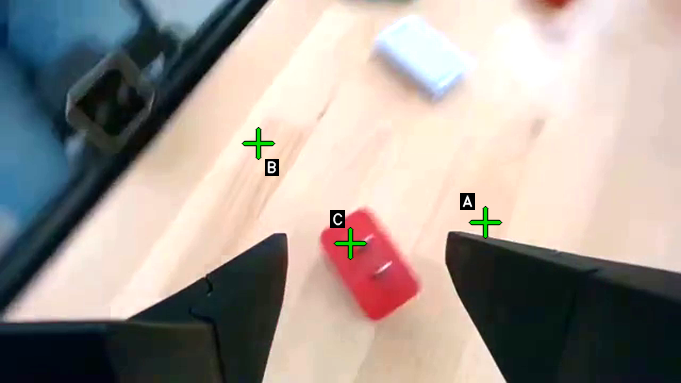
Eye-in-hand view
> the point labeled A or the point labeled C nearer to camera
The point labeled C.
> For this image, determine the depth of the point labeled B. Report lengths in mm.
236 millimetres.
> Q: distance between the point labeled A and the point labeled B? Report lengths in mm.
159 millimetres.
